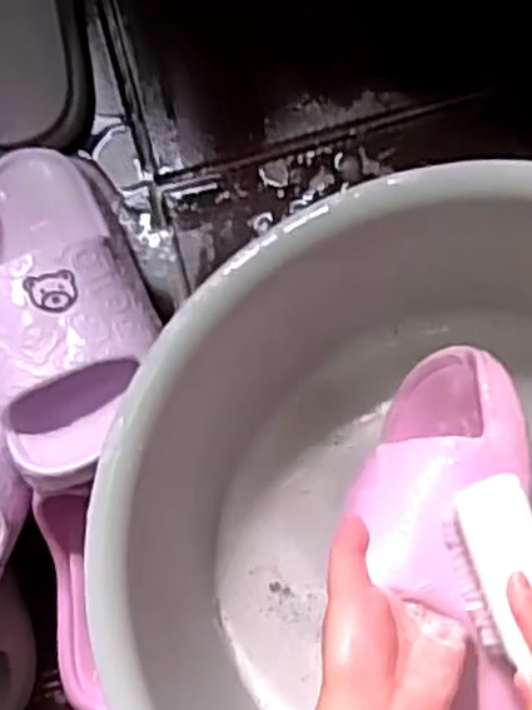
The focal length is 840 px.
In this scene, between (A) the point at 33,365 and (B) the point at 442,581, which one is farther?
(A) the point at 33,365

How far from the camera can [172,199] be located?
0.61 metres

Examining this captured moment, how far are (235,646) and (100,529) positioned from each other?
0.14 m

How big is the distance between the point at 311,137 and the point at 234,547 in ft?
0.94

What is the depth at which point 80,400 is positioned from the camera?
1.664 ft

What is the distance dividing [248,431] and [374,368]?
0.09m

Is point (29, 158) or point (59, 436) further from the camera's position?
point (29, 158)

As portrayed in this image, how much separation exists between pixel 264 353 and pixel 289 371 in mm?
19

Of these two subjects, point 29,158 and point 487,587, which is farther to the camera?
point 29,158

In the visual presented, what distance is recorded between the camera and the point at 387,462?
425 millimetres

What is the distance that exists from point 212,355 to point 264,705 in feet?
0.72

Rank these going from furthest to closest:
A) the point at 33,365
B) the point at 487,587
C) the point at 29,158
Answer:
1. the point at 29,158
2. the point at 33,365
3. the point at 487,587

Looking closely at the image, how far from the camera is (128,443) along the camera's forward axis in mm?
421

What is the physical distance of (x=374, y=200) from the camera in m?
0.43

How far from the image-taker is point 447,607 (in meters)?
0.39

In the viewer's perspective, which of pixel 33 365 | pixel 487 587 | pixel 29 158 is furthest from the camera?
pixel 29 158

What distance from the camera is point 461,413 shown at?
45.4cm

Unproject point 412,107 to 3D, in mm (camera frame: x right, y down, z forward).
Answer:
(101, -161, 605)

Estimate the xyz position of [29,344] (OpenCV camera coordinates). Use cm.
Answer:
(-12.6, -0.2, 48.0)

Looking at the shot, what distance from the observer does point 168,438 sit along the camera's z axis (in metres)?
0.52

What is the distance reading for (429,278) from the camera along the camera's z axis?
20.83 inches

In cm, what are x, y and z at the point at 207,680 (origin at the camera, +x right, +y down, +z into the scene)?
(-3.7, 19.9, 49.3)

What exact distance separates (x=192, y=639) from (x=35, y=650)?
117 mm
